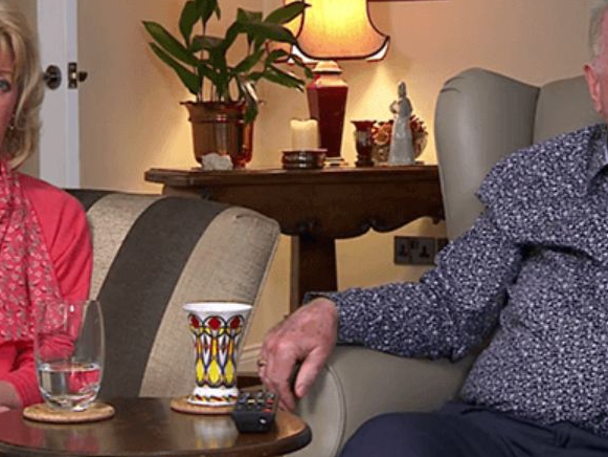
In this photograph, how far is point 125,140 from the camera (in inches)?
189

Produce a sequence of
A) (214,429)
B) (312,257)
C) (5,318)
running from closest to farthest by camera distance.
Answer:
(214,429) < (5,318) < (312,257)

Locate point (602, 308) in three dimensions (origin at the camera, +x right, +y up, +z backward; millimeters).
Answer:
(423, -114, -2344)

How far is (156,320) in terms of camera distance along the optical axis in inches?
92.7

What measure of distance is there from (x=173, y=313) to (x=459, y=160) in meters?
0.64

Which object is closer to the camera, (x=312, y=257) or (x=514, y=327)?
(x=514, y=327)

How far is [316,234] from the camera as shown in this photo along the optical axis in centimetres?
458

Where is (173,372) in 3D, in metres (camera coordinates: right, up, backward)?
(-0.18, -0.20, -2.30)

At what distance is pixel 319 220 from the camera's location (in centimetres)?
458

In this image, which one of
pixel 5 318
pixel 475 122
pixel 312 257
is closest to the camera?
pixel 5 318

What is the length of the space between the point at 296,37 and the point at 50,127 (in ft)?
4.01

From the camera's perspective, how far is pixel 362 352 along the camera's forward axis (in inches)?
92.6

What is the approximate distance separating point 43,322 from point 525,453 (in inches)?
29.1

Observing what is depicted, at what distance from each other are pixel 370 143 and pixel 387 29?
51 cm

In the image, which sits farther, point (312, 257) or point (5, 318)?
point (312, 257)

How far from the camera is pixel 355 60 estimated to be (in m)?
5.08

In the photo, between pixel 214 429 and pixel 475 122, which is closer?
pixel 214 429

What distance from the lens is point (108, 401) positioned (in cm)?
210

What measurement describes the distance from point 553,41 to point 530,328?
2647 millimetres

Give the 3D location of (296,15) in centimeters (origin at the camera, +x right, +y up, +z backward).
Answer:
(-2, 62, -484)

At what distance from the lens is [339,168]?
183 inches

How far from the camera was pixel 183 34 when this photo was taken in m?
4.75

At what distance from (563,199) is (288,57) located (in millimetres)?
2504
